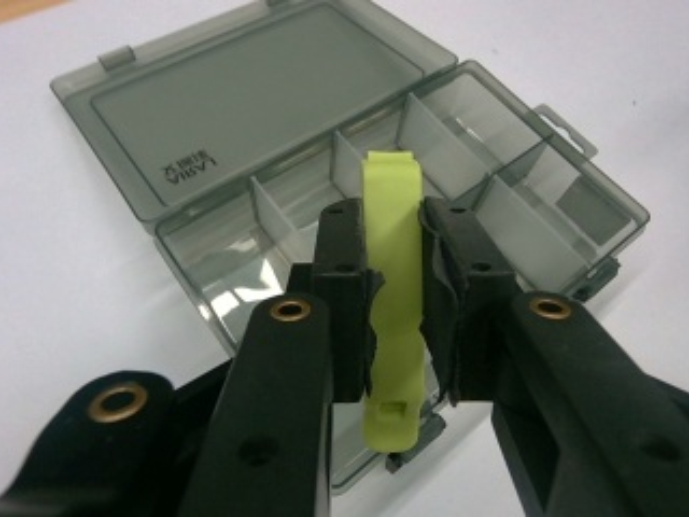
[request] What's the camera depth reading for the surface at (291, 337)?
[reply] about 6.7 cm
[request] Next: the surface at (408, 141) or the surface at (263, 194), which is closer to the camera?
[reply] the surface at (263, 194)
[request] Camera distance of the surface at (39, 240)?
[reply] about 23.9 cm
